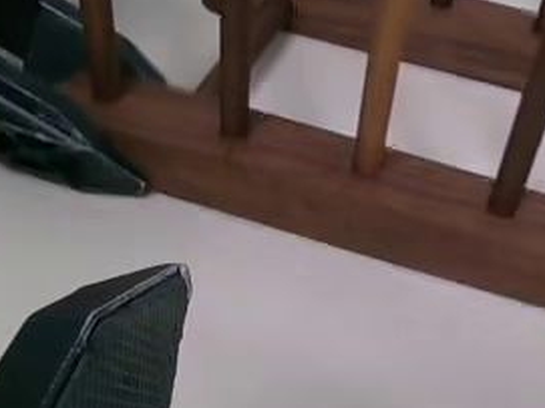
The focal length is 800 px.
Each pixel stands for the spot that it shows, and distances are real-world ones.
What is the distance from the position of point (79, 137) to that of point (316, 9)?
0.377 feet

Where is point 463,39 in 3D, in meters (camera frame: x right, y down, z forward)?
(0.068, -0.058, 0.277)

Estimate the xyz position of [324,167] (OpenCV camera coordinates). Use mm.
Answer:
(14, -10, 215)

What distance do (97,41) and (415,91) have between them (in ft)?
0.374

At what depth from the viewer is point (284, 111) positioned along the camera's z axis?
26.5 cm

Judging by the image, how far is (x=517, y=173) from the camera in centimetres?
19.0

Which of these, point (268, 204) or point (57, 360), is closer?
point (57, 360)

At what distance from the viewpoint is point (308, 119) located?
0.869 feet

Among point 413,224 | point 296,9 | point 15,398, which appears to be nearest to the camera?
point 15,398

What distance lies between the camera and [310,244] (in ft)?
0.733

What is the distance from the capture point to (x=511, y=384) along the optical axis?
0.623 ft

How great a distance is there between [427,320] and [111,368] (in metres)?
0.138

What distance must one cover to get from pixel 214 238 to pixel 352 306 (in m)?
0.044

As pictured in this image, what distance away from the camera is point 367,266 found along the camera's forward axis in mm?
218

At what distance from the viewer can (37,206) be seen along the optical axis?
0.754 feet

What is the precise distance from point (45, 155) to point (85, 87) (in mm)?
26

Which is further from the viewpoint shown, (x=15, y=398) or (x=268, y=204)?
(x=268, y=204)

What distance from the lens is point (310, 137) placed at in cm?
22.4

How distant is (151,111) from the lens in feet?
0.758

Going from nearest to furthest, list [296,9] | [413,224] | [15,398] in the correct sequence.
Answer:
[15,398], [413,224], [296,9]

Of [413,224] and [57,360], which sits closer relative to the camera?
[57,360]

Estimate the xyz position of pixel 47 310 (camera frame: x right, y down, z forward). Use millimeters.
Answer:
(-22, 11, 82)

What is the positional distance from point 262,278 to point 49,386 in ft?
0.475
